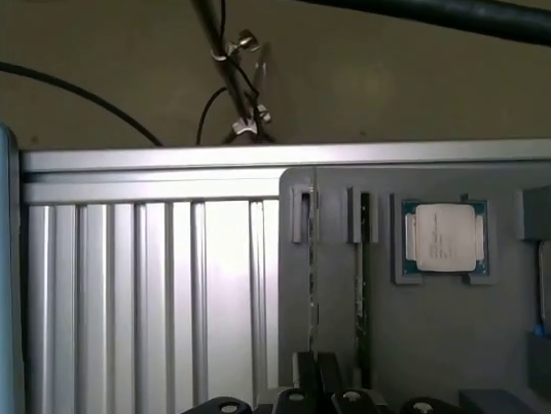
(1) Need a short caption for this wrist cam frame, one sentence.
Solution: A robot gripper hovers over a grey fixture holding computer parts, next to a ribbed metal surface.
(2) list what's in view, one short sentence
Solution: There's a grey holder with a square chip and thin upright boards, a ribbed silver metal surface, black cables, a stand leg with clamps, a blue edge at the left and dark gripper fingers.
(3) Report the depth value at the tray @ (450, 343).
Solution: 25.6 centimetres
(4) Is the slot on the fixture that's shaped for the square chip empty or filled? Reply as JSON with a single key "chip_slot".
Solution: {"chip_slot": "filled"}
